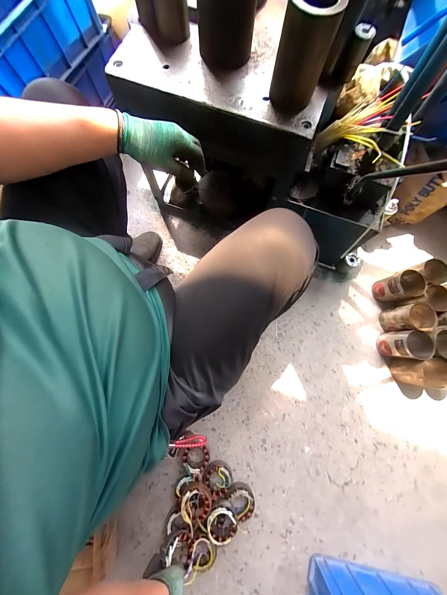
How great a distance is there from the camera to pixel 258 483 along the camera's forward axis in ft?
2.211

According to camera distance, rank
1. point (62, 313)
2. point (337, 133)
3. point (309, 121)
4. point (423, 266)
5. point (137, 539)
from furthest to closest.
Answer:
point (423, 266), point (137, 539), point (337, 133), point (309, 121), point (62, 313)

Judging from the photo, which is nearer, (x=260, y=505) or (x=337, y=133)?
(x=337, y=133)

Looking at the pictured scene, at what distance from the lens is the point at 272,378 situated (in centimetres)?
74.5

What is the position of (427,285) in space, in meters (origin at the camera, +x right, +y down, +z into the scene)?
(0.677, -0.040, 0.706)

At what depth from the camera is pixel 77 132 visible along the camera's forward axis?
0.325m

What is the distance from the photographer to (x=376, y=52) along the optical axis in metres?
0.542

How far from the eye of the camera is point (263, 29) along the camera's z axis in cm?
48.4

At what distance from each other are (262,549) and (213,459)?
0.285 m

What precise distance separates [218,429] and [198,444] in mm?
365

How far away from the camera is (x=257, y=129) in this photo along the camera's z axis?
44.1 centimetres

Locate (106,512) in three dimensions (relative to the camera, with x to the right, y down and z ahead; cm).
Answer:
(-12.2, 22.4, 22.1)

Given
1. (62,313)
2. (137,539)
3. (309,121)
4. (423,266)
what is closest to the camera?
(62,313)

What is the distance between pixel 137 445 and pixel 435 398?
1.002 metres

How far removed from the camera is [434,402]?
75.3 centimetres

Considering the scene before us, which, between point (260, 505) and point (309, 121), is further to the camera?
point (260, 505)

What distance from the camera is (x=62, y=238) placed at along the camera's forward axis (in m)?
0.256

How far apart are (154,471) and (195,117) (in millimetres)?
978

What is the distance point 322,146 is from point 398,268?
0.592 m

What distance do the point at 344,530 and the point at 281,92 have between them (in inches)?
46.60

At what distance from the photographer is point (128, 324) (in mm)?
250

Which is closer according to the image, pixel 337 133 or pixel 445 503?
pixel 337 133

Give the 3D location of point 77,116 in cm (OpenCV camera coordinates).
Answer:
(-21.7, -26.9, 31.6)
